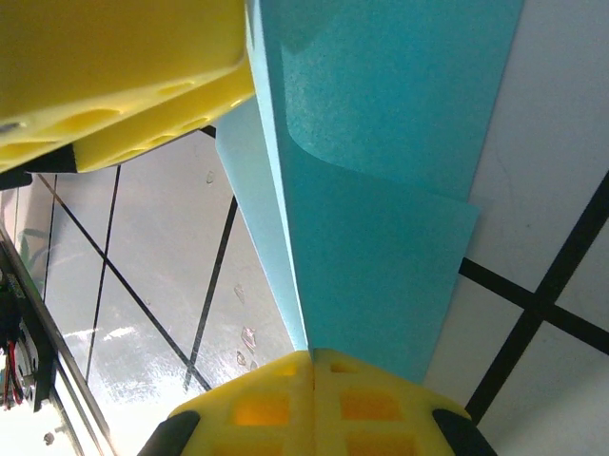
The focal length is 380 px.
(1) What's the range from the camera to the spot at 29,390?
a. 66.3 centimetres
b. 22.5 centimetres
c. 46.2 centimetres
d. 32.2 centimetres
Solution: d. 32.2 centimetres
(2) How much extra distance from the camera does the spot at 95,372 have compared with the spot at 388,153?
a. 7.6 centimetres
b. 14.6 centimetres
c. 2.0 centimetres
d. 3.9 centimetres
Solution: b. 14.6 centimetres
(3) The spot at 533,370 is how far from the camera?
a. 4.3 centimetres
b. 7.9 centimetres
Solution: b. 7.9 centimetres
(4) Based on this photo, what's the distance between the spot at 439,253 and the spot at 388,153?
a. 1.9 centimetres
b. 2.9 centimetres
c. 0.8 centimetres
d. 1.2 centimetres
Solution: b. 2.9 centimetres
